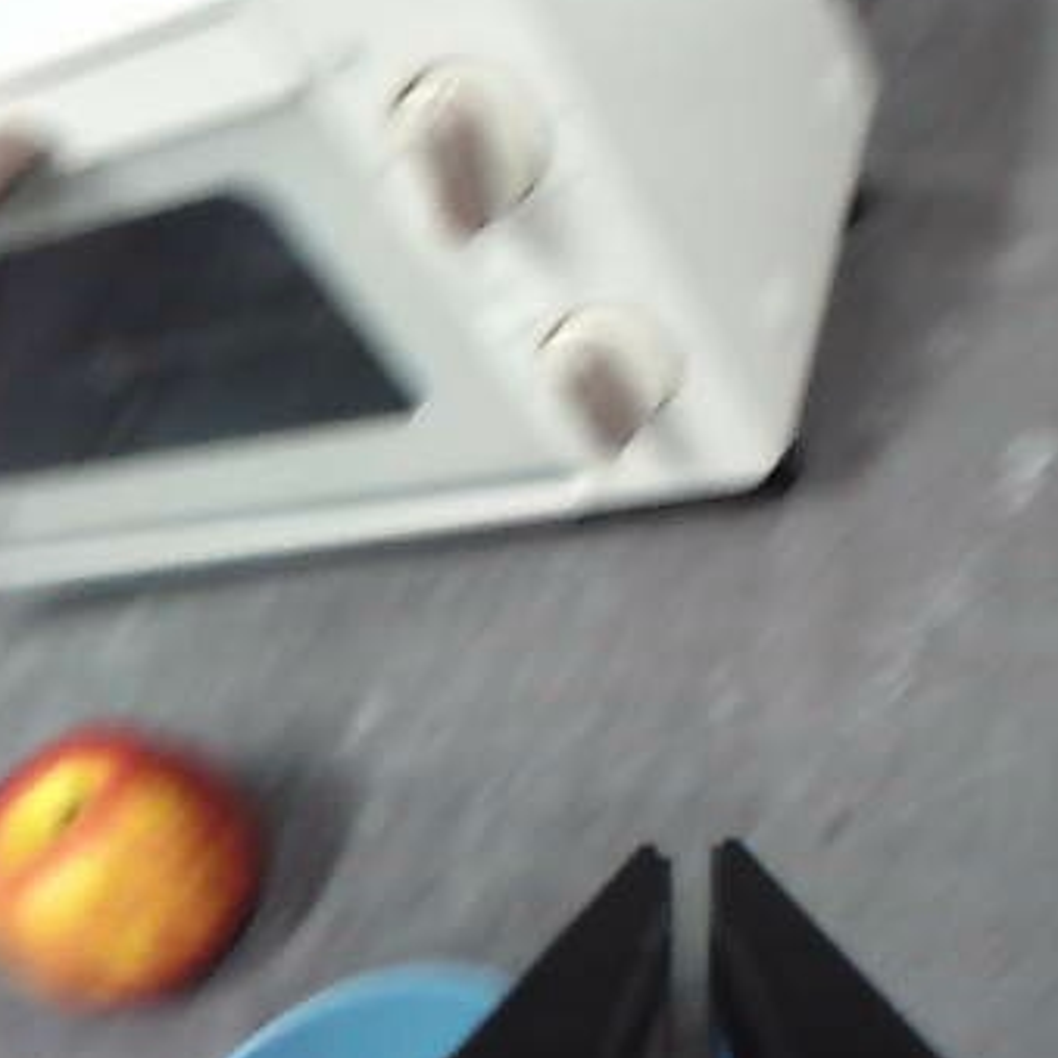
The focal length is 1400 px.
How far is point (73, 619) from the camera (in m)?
0.555
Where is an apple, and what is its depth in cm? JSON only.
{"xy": [113, 856], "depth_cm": 36.2}
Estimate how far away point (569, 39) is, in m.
0.316
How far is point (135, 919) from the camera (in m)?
0.362
